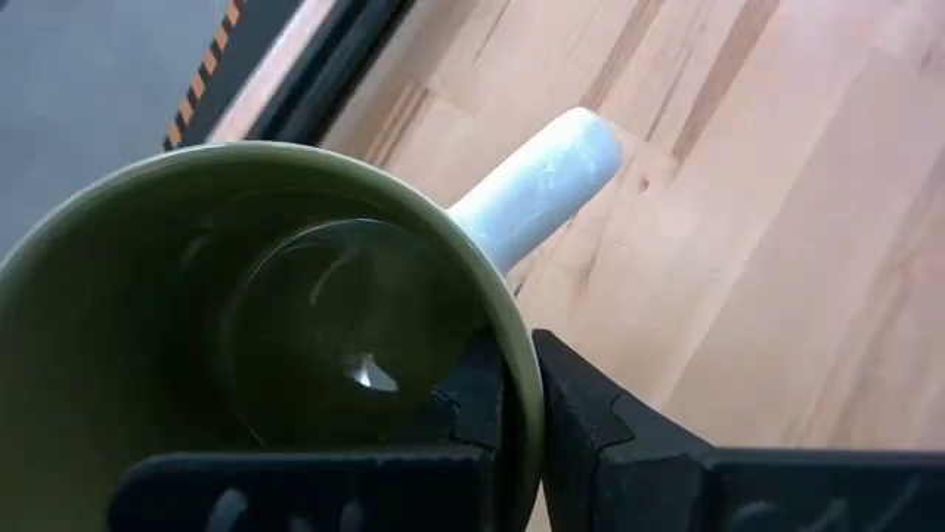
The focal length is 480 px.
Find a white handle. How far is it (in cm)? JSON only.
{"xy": [535, 175], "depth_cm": 10.8}
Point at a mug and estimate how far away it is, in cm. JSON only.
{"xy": [296, 325], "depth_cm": 13.2}
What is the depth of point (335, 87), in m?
0.204
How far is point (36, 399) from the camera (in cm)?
9.0
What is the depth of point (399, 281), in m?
0.130
